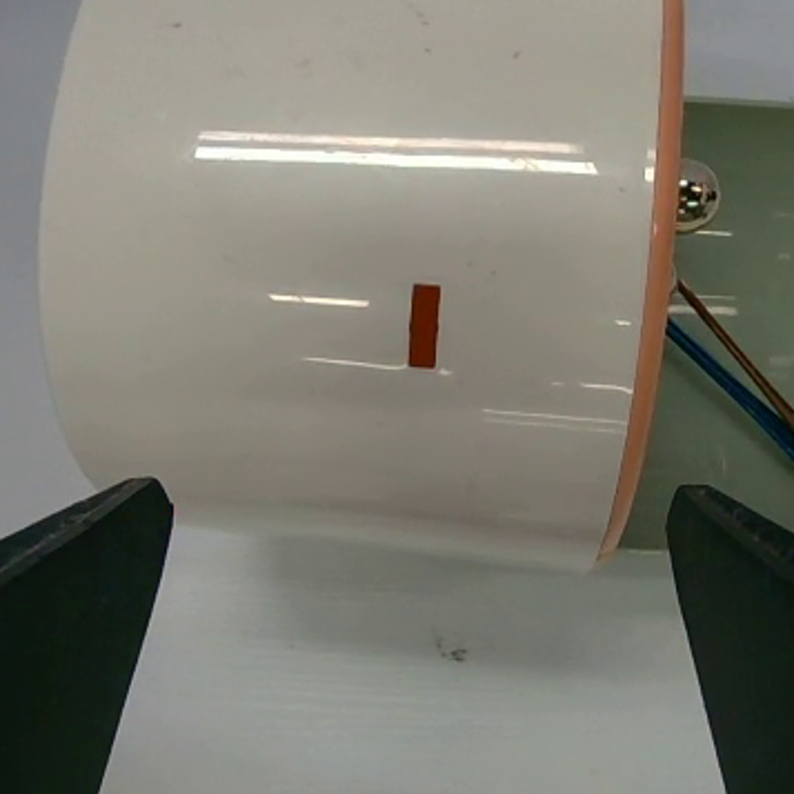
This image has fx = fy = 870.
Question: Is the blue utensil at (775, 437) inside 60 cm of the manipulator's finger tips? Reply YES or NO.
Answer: YES.

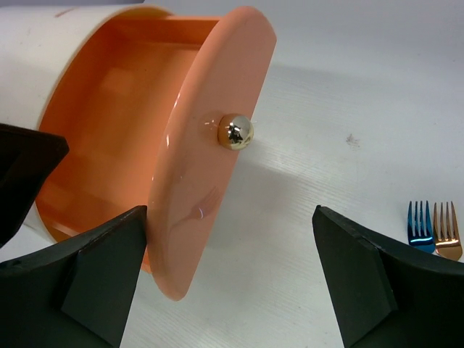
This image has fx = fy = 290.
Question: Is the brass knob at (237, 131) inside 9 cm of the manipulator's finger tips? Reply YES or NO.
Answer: YES.

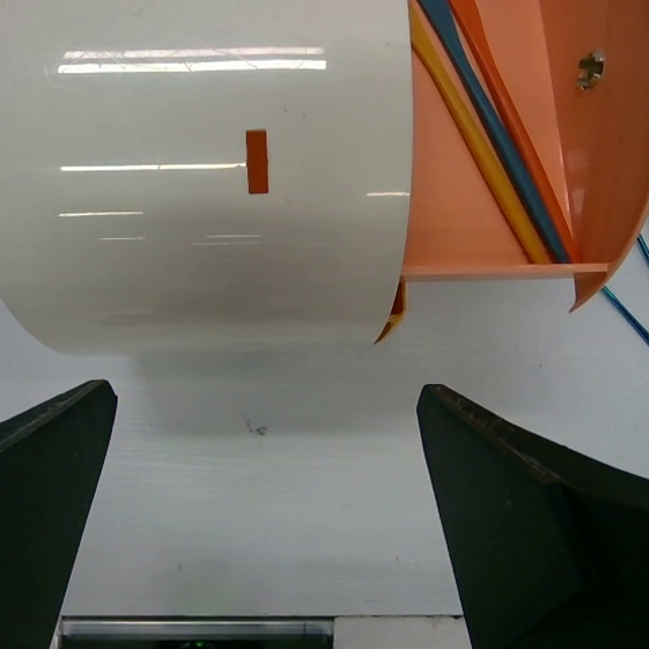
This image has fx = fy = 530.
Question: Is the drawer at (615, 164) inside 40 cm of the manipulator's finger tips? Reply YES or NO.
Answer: YES.

